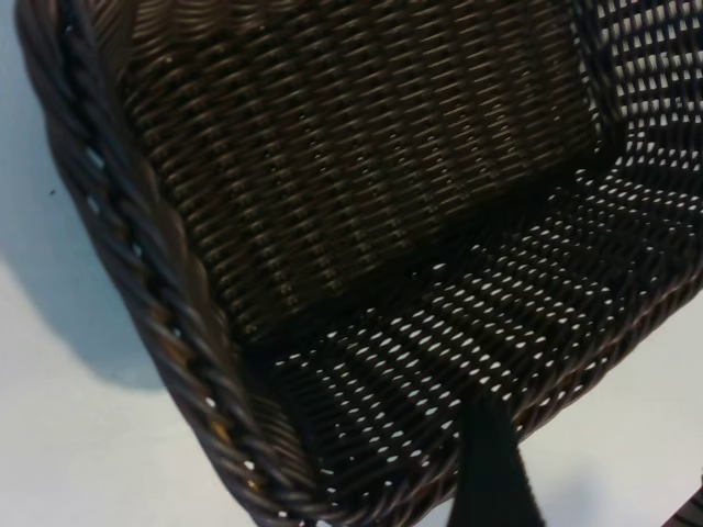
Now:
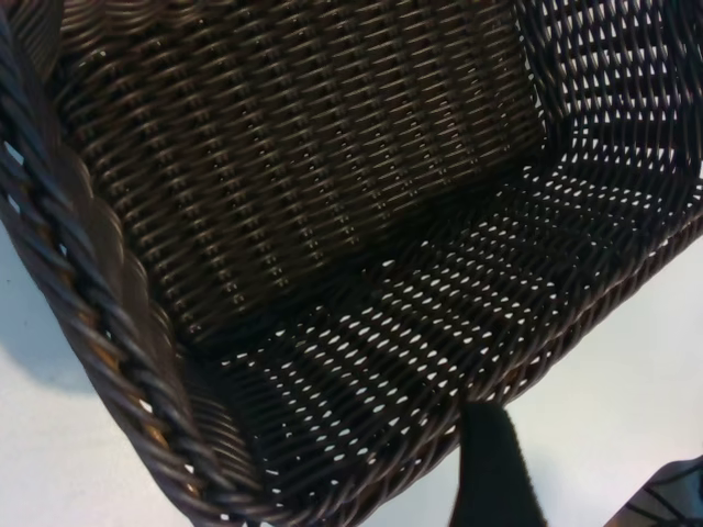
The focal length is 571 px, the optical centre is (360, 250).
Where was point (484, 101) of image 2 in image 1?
[538, 104]
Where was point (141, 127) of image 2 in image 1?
[204, 132]
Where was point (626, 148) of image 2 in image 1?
[683, 152]
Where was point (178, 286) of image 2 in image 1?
[235, 287]
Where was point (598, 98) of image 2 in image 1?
[654, 101]
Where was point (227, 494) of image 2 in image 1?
[286, 492]
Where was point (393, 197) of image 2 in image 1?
[445, 200]
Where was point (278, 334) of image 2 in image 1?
[330, 335]
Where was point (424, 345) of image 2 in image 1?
[476, 349]
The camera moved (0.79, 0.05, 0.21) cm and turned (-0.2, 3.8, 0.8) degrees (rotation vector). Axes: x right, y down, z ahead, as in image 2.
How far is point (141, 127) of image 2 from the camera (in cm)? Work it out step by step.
Same point in image 1: (204, 132)
Lens distortion: small
Corrected for the turn = (204, 132) rotated by (0.2, -3.8, -0.8) degrees = (161, 130)
Parallax in x = 161 - 141 = 20 px
Pixels from centre = 161 - 360 = -199 px
Depth = (focal length * move right - pixels from centre * move ahead) / parallax = (571 * 0.79 - (-199) * 0.21) / 20 = (451.09 - (-41.79)) / 20 = 492.88 / 20 = 24.6 cm
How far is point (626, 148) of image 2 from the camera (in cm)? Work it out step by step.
Same point in image 1: (683, 152)
Lens distortion: small
Corrected for the turn = (683, 152) rotated by (0.2, -3.8, -0.8) degrees = (634, 149)
Parallax in x = 634 - 626 = 8 px, too small to triangulate
Estimated depth ~ 35.0 cm
